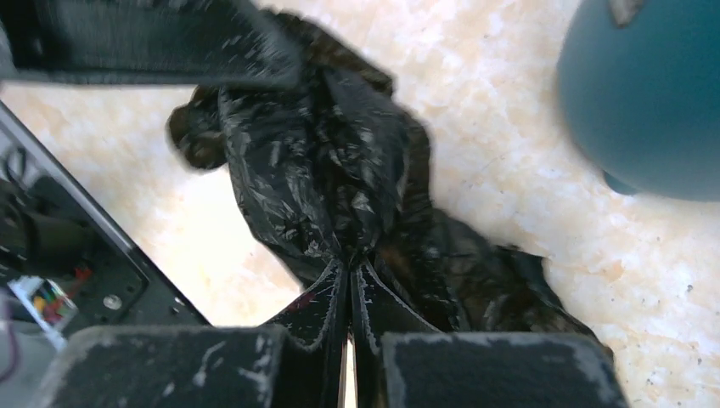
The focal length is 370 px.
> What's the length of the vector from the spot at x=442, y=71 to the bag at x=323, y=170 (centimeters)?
Approx. 27.9 centimeters
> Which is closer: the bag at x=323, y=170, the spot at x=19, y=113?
The bag at x=323, y=170
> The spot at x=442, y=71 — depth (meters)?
Approx. 0.368 meters
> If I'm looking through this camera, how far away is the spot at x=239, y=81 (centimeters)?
Approx. 12.4 centimeters
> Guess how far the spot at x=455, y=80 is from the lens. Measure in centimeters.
Approx. 36.4 centimeters
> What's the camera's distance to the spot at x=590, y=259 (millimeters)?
Approx. 314 millimeters
